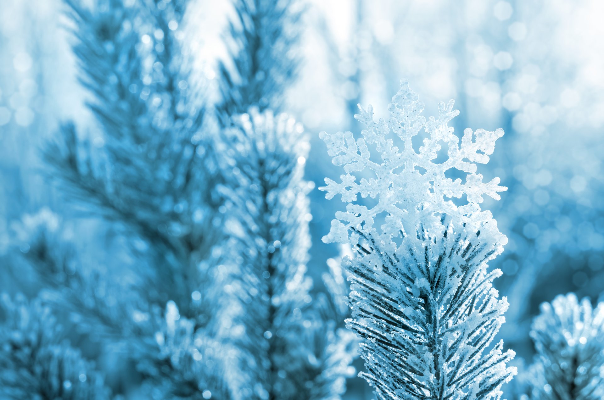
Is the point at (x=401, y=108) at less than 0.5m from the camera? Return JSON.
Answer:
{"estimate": true}
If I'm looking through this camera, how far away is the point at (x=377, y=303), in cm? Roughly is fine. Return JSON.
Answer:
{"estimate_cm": 22}
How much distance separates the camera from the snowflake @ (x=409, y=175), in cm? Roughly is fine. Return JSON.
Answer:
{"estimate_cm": 23}
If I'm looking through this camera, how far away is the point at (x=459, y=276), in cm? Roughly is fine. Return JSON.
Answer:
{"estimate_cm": 22}
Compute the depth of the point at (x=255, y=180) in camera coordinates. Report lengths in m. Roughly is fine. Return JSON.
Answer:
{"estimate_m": 0.31}
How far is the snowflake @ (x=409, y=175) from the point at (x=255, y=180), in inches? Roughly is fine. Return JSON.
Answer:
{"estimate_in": 4}
